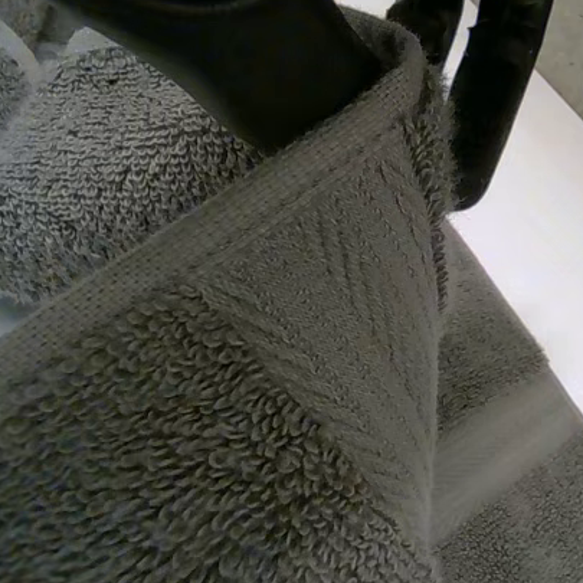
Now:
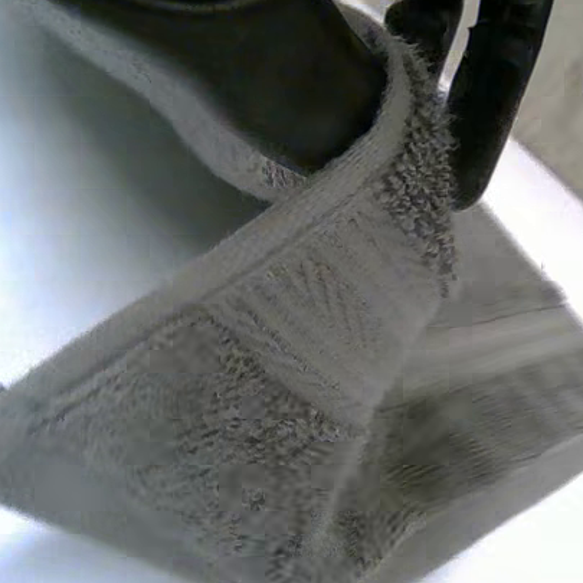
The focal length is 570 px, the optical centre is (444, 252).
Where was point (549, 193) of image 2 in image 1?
out of view
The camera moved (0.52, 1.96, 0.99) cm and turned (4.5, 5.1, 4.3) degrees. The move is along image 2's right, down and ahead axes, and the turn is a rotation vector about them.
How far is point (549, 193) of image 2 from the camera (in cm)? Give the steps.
Match in image 1: out of view, so can't triangulate
Estimated depth ≈ 66.9 cm
